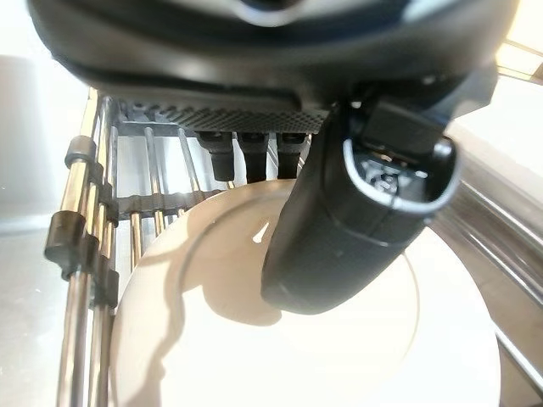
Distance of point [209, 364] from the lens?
8.8 centimetres
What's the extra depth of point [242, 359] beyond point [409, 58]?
4.5 centimetres
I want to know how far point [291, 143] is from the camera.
11.6 centimetres
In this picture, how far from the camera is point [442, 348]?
9.9 centimetres
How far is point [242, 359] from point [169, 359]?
2.5 centimetres
